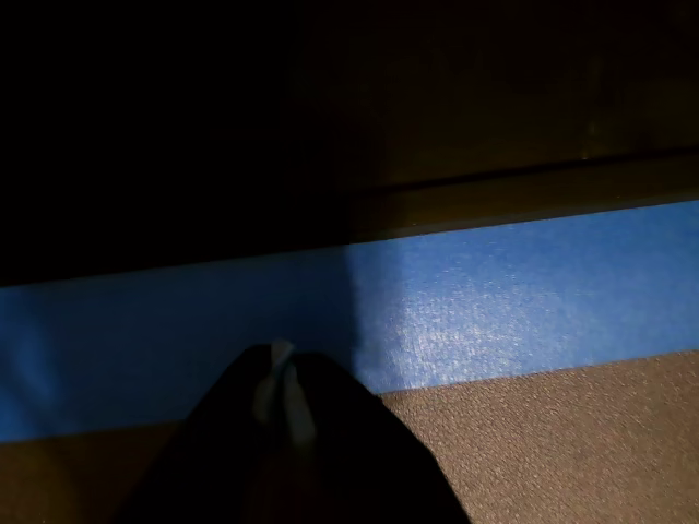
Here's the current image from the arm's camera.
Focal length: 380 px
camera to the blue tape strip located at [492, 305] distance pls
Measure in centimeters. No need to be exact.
11 centimeters

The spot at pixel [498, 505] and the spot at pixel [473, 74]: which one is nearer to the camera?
the spot at pixel [473, 74]

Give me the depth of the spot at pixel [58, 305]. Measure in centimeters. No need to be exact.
11 centimeters

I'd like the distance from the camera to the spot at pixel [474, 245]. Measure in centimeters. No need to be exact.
11 centimeters

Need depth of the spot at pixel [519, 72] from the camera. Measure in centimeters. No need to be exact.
10 centimeters

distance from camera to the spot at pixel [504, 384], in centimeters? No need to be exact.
12 centimeters

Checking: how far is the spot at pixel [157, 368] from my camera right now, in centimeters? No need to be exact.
12 centimeters

